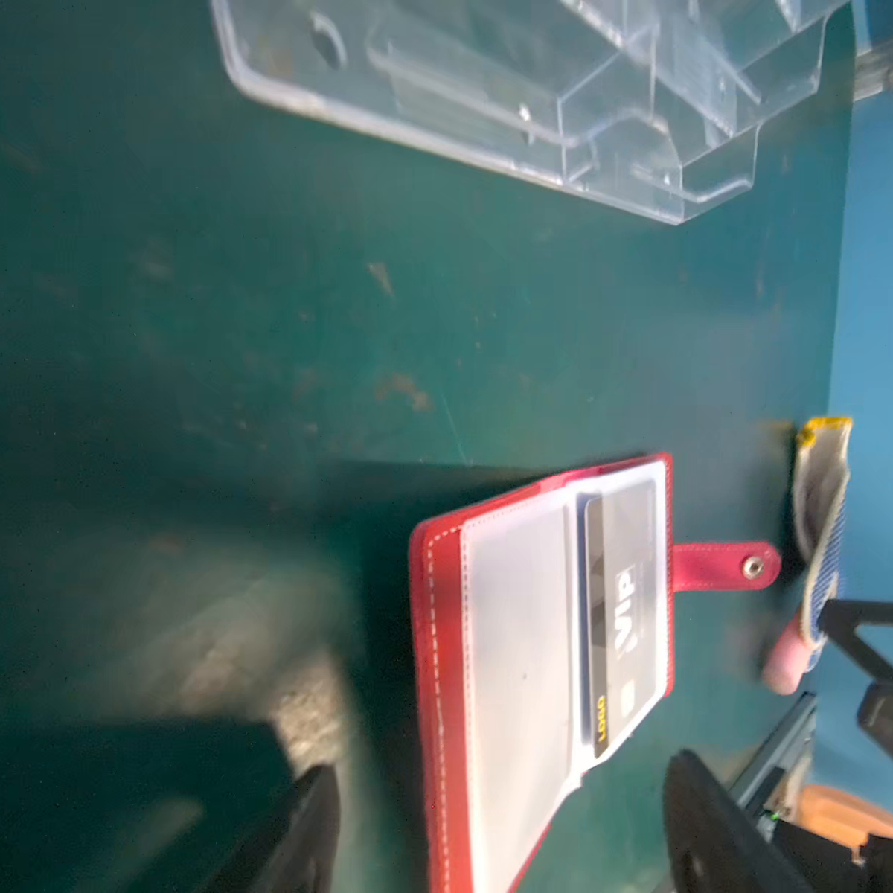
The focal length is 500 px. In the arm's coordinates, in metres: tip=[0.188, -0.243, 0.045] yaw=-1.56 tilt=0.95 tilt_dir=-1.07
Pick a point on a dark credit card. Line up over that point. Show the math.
Dark credit card: pixel (615, 610)
Going straight down, the gripper lands at: (425, 716)
Gap right in the image ~ 0.087 m
Gap up in the image ~ -0.001 m
Image right, in the arm's axes = (cos(yaw), sin(yaw)) = (cos(-1.56), sin(-1.56)) = (0.011, -1.000)
Image up, in the arm's axes = (-sin(yaw), cos(yaw)) = (1.000, 0.011)
Move = gap right * image right + gap up * image up = 0.087 * (0.011, -1.000) + (-0.001) * (1.000, 0.011) = (0.000, -0.087) m
New position = tip + move = (0.188, -0.243) + (0.000, -0.087) = (0.188, -0.330) m
Length of the move = sqrt(0.000**2 + (-0.087)**2) = 0.087 m
Lined up before the move (within 0.02 m)? 0.087 >= 0.02, so no
